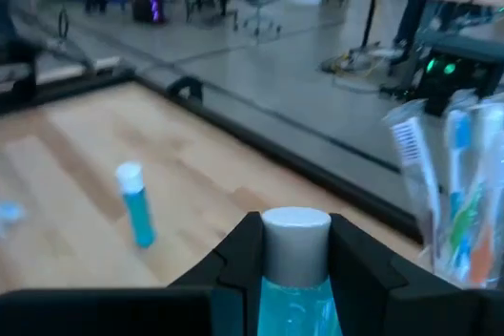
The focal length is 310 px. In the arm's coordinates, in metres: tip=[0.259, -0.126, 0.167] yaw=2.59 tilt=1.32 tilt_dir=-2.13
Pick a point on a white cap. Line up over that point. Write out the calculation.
White cap: pixel (295, 234)
Spot straight below the gripper: (295, 225)
Offset right in the picture ≈ -0.002 m
Offset up in the picture ≈ -0.016 m
Picture right, in the arm's axes = (cos(yaw), sin(yaw)) = (cos(2.59), sin(2.59)) = (-0.852, 0.524)
Picture up, in the arm's axes = (-sin(yaw), cos(yaw)) = (-0.524, -0.852)
Move = offset right * picture right + offset up * picture up = -0.002 * (-0.852, 0.524) + (-0.016) * (-0.524, -0.852) = (0.010, 0.013) m
Goal = tip + move = (0.259, -0.126) + (0.010, 0.013) = (0.269, -0.113) m
Distance to move = sqrt(0.010^2 + 0.013^2) = 0.016 m
Lined up before the move (within 0.02 m)? 0.016 < 0.02, so yes
